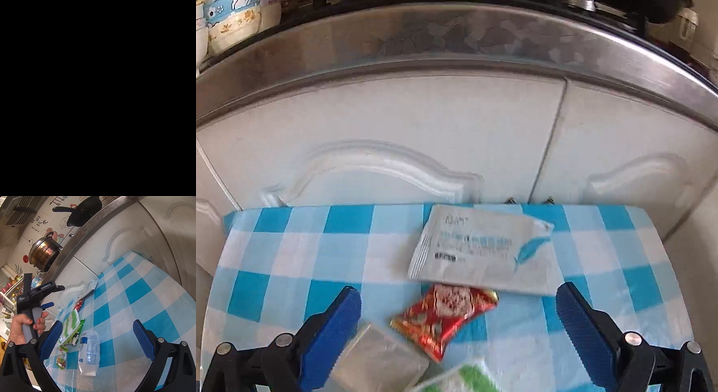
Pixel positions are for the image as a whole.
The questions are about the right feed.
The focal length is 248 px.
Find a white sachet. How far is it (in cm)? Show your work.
Pixel: (479, 253)
Edge pixels: (419, 239), (556, 256)
Size in the image = sqrt((556 - 419)^2 + (256 - 239)^2) = 138 px
Real size ≈ 13.3 cm
Depth = focal length * real size / size in the image = 248 * 13.3 / 138 = 23.9 cm
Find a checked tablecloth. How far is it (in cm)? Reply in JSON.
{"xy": [603, 245], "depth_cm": 26.1}
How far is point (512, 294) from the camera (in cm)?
22.2
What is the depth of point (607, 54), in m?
0.13
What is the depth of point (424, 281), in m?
0.23
